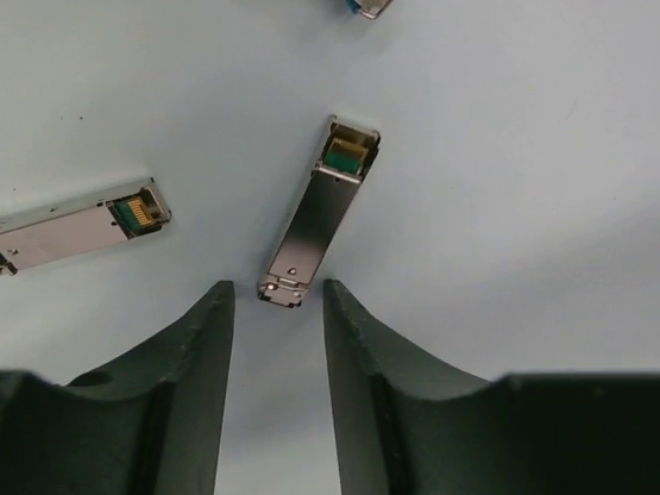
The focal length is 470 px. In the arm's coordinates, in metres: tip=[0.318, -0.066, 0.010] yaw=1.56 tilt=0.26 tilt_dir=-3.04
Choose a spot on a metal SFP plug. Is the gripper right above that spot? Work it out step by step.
Metal SFP plug: at (352, 145)
Spot straight below the gripper: (277, 293)
Offset right in the picture ≈ 0.019 m
Offset up in the picture ≈ 0.052 m
Picture right, in the arm's axes = (cos(yaw), sin(yaw)) = (cos(1.56), sin(1.56)) = (0.011, 1.000)
Picture up, in the arm's axes = (-sin(yaw), cos(yaw)) = (-1.000, 0.011)
Move = offset right × picture right + offset up × picture up = 0.019 × (0.011, 1.000) + 0.052 × (-1.000, 0.011) = (-0.052, 0.020) m
Target = tip + move = (0.318, -0.066) + (-0.052, 0.020) = (0.266, -0.046) m
Length of the move = √((-0.052)² + 0.020²) = 0.056 m
Lined up (within 0.02 m)? 0.056 ≥ 0.02, so no
